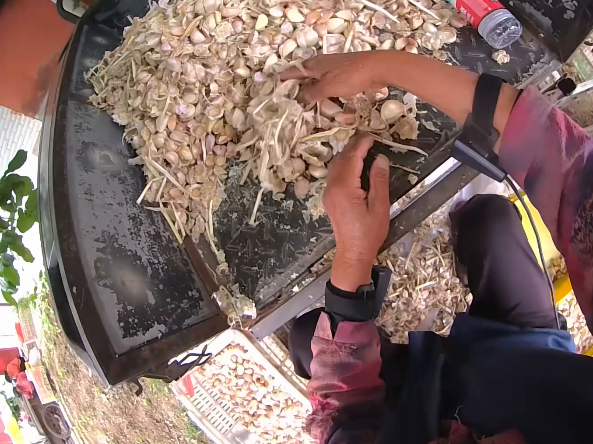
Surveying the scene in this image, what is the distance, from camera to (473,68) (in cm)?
26.7

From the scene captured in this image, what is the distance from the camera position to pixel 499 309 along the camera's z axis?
12.05 inches

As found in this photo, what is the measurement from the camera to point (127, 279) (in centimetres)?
27.5

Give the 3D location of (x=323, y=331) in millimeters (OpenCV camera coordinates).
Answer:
(29, 128, 294)

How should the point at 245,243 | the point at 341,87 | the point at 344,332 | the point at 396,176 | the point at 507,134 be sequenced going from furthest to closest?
the point at 245,243, the point at 396,176, the point at 344,332, the point at 341,87, the point at 507,134

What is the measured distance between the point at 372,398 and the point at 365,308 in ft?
0.399

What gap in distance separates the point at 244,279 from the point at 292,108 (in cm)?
24.8

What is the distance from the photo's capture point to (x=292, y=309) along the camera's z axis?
14.23 inches

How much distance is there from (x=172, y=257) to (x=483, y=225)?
0.451 m

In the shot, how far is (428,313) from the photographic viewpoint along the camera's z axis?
0.663m

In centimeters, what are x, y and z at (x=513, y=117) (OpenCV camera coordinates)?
(17.0, -9.0, 15.3)

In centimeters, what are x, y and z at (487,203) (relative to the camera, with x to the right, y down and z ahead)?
(26.7, -2.9, 31.0)

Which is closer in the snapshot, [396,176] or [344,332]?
[344,332]

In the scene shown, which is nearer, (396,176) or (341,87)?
(341,87)

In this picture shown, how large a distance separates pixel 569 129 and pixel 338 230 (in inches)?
9.80

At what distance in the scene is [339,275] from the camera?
0.942 ft

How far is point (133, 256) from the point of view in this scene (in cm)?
30.6

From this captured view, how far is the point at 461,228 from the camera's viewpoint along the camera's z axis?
35.5cm

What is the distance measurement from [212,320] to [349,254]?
22.2 cm

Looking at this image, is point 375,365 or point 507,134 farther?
point 375,365

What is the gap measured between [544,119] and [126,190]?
51.1 cm

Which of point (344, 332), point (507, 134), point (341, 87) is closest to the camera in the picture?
point (507, 134)

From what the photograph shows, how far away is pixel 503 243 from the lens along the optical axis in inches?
11.25
